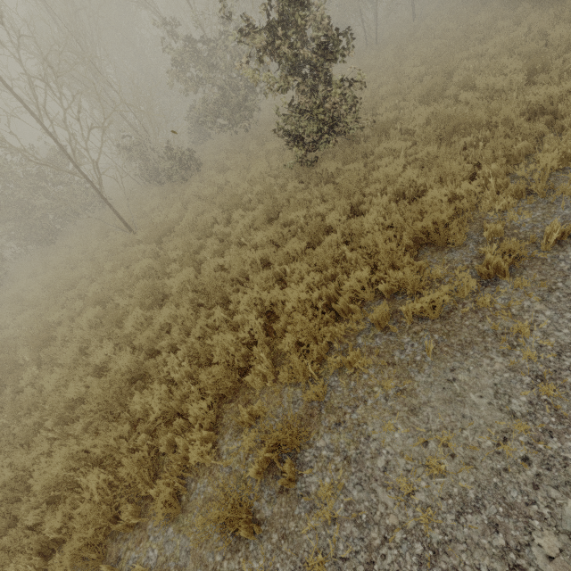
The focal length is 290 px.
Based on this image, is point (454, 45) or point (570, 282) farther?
point (454, 45)

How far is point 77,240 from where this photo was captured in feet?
50.2

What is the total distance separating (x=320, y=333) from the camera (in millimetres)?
4477

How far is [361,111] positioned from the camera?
37.7 ft

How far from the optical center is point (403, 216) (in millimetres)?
5383

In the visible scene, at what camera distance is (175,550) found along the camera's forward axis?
3303 mm

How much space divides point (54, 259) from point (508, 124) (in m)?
18.4

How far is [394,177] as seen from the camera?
254 inches

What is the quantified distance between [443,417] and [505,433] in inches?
21.1

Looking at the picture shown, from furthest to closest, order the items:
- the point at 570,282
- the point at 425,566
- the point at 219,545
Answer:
the point at 570,282, the point at 219,545, the point at 425,566

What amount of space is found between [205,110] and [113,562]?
55.6ft

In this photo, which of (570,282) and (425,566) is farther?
(570,282)

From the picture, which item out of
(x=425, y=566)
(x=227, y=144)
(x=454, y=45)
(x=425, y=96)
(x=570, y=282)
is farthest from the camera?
(x=227, y=144)

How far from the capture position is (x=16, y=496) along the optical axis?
486 cm

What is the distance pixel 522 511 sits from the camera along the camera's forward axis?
243 cm

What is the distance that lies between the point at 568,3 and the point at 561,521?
14.3m

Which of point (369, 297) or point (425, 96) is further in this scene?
point (425, 96)

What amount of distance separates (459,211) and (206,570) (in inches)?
243

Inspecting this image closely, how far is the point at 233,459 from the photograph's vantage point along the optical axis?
12.4 feet

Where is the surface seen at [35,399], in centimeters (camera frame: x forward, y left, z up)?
(626, 549, -249)

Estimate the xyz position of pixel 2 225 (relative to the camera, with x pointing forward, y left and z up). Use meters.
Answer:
(15.12, 15.00, 3.19)

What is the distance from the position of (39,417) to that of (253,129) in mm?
15613

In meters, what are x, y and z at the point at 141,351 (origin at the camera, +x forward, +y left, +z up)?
(6.53, 3.30, -1.50)
